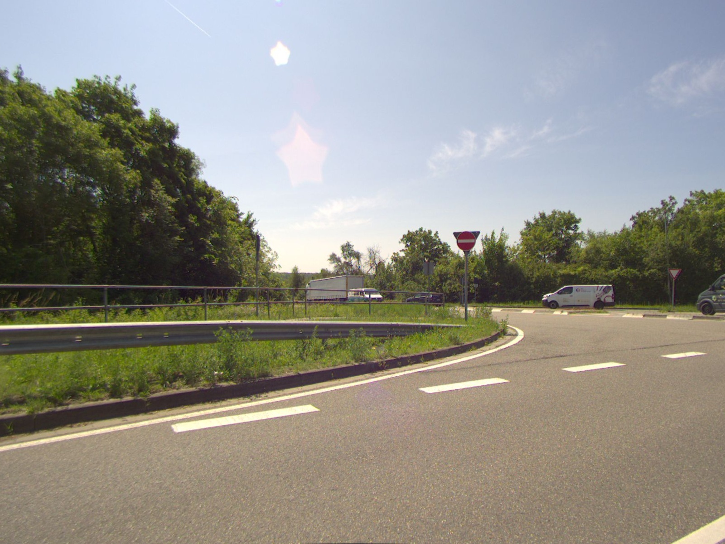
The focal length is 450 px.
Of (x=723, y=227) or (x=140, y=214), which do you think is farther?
(x=723, y=227)

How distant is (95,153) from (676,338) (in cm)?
2148

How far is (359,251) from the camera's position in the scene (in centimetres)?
7592

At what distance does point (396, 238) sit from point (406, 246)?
3.03 metres

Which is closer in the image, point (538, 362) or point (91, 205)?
point (538, 362)

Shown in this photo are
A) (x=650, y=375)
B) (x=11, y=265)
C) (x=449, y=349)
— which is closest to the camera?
(x=650, y=375)

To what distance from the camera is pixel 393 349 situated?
7.92m

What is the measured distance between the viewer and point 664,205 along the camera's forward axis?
4640cm

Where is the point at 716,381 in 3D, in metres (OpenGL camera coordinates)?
(5.21, -1.54, -6.61)

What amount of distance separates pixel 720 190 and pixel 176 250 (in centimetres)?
5171

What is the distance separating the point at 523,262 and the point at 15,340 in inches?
1794

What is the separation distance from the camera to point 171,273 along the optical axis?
23.6m

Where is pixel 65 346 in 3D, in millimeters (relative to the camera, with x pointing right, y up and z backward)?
(-3422, -823, -5095)

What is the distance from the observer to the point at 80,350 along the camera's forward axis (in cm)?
549

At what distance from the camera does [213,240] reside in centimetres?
2985

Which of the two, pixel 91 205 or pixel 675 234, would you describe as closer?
pixel 91 205

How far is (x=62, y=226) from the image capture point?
19.4 metres

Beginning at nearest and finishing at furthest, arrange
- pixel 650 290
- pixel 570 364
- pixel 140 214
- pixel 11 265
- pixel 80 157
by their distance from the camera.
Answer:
pixel 570 364 < pixel 11 265 < pixel 80 157 < pixel 140 214 < pixel 650 290

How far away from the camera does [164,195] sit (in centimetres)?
2243

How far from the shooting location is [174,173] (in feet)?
84.7

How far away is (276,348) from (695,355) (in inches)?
315

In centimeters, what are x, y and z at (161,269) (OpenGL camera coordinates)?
(-1014, 11, -2245)

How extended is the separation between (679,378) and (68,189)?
22.8 m
